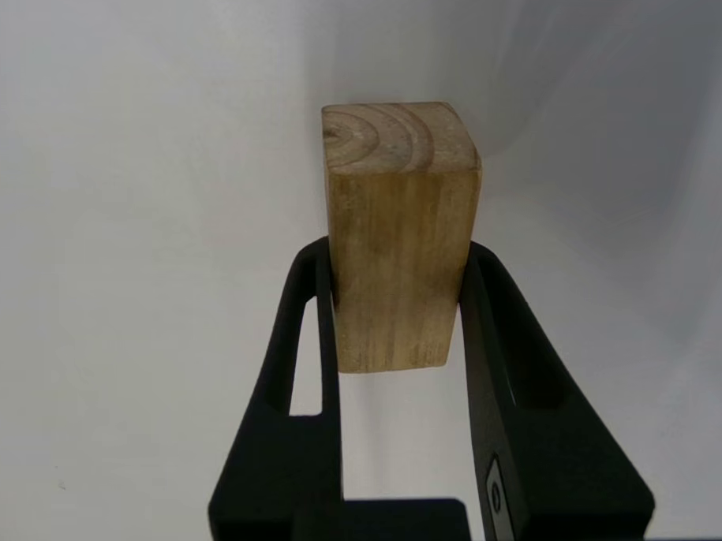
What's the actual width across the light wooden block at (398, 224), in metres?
0.029 m
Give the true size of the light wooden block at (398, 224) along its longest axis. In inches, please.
2.5 in
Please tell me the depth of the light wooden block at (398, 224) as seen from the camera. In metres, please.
0.100 m
